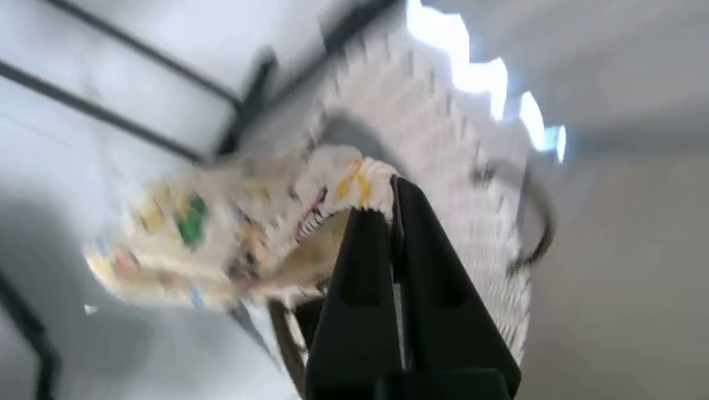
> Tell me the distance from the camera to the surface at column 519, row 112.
Its depth is about 1.217 m.
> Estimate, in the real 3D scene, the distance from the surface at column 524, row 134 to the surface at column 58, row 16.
1.229 m or so.
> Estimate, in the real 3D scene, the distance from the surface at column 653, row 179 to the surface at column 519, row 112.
They're about 0.415 m apart.
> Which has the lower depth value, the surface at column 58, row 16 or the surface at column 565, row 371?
It looks like the surface at column 58, row 16 is nearer.
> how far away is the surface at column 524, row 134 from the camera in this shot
Approximately 1.238 m.
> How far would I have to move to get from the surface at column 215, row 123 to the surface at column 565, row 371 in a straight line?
1.080 m or so.
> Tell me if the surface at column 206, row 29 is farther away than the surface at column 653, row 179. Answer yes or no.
no
